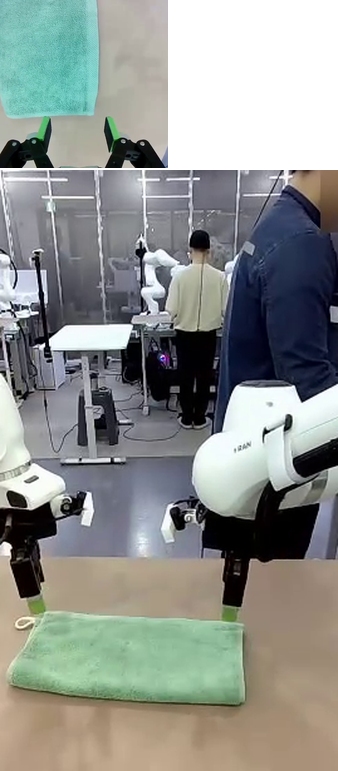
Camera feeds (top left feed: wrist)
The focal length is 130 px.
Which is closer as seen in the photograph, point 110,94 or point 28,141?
point 28,141

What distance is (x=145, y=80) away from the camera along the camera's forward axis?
0.707ft

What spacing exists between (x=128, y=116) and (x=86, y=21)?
190 millimetres

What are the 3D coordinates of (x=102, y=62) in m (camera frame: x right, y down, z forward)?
(0.030, -0.035, 0.201)

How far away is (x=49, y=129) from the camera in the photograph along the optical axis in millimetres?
121

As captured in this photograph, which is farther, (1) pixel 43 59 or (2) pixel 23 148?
(1) pixel 43 59

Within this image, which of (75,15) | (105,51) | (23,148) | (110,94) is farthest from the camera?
(110,94)

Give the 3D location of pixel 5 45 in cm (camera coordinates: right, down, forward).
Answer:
(-13.3, -6.6, 17.8)

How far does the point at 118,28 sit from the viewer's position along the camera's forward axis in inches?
7.33

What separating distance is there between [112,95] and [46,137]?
14.2cm

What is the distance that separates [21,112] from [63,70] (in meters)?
0.115

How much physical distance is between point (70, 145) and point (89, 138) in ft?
0.141

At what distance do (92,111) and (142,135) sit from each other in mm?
145

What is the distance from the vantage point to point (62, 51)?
0.190m

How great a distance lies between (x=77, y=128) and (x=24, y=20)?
21.7 cm

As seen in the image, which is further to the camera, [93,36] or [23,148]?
[93,36]

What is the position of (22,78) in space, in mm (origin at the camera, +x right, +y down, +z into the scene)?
(-103, -10, 197)

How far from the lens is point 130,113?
0.233 meters

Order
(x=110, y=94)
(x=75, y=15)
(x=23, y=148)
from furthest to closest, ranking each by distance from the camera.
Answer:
1. (x=110, y=94)
2. (x=75, y=15)
3. (x=23, y=148)

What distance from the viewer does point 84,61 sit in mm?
197

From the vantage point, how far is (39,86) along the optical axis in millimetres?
204

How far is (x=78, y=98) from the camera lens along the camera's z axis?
0.214m

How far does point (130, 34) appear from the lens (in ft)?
0.624
